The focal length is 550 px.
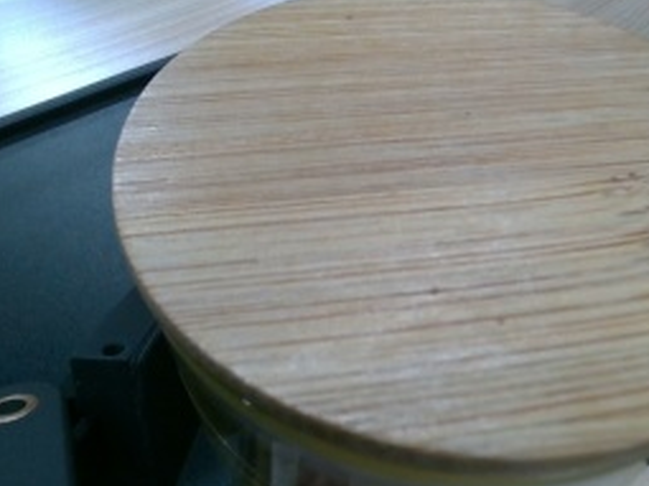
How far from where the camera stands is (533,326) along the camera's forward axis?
0.053m

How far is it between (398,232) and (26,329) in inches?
6.38

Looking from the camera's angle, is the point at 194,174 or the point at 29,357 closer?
the point at 194,174

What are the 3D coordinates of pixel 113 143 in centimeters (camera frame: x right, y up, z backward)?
(-9.0, 4.3, -24.3)

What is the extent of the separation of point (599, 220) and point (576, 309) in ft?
0.045

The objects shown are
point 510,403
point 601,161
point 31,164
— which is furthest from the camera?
point 31,164

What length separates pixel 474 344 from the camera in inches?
2.06

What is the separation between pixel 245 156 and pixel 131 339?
2.8 cm

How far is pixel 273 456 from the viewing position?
0.193 feet

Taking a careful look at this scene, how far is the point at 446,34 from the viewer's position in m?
0.087

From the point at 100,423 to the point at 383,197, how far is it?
46 mm

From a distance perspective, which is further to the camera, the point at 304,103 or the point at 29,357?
the point at 29,357

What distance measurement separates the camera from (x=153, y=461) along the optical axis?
2.87 inches

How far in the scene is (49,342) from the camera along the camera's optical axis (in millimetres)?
179

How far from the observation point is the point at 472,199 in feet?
0.211

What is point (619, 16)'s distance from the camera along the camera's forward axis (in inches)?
13.45

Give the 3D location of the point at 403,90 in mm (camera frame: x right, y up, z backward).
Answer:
(11, 21, -77)

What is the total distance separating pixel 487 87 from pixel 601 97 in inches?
0.65

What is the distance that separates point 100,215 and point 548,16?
17.7cm

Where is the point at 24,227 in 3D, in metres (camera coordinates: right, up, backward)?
(-0.112, 0.006, -0.211)

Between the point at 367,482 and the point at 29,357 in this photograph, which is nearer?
the point at 367,482

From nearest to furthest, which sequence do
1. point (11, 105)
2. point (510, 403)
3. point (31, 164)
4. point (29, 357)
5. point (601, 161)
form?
point (510, 403) < point (601, 161) < point (29, 357) < point (31, 164) < point (11, 105)

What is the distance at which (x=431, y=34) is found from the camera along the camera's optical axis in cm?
8.6
